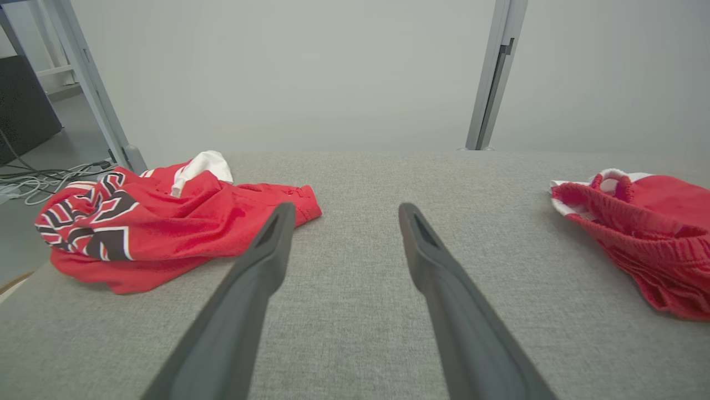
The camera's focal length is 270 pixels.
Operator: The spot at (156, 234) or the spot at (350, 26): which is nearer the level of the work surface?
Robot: the spot at (156, 234)
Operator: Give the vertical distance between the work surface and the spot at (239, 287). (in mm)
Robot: 122 millimeters
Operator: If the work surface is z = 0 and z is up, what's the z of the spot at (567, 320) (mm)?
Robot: 0 millimeters
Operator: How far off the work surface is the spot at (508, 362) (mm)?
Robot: 121 millimeters
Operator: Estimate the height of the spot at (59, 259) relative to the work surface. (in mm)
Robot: 21 millimeters
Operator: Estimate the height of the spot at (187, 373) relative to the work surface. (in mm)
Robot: 123 millimeters
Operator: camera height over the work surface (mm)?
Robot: 181 millimeters
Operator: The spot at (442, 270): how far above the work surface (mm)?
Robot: 119 millimeters
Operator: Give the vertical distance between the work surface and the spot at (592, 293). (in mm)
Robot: 0 millimeters
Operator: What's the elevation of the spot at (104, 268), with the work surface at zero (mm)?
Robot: 21 millimeters
